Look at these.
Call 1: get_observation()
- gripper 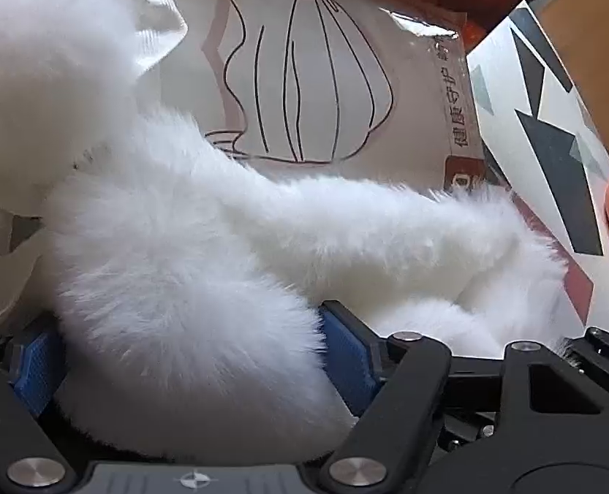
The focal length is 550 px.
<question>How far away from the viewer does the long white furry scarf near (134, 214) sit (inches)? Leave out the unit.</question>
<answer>4.7</answer>
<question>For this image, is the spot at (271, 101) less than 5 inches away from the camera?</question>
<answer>No.</answer>
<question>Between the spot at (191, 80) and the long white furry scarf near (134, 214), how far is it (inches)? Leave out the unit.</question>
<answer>3.0</answer>
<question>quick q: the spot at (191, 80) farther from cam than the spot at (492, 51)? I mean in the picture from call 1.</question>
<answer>No.</answer>
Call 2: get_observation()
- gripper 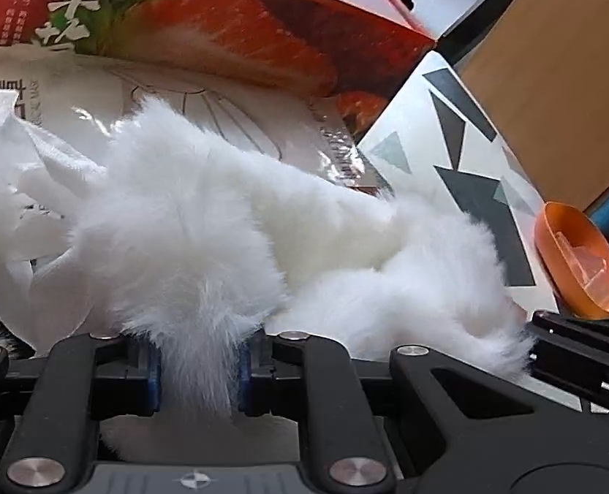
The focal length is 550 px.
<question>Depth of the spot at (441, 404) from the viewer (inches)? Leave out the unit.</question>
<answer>3.2</answer>
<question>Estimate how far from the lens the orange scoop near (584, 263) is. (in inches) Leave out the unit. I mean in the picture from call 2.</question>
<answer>21.9</answer>
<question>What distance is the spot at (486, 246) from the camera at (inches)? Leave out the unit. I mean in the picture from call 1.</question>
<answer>8.1</answer>
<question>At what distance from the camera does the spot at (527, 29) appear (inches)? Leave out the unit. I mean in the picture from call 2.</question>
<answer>28.3</answer>
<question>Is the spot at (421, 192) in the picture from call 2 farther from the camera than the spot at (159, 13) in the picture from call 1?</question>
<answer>Yes.</answer>
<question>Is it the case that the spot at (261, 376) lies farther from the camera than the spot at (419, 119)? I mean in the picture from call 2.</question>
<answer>No.</answer>
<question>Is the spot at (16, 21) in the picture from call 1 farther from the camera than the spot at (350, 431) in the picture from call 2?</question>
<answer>Yes.</answer>
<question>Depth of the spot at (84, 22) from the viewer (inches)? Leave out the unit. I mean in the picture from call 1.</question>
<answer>4.4</answer>
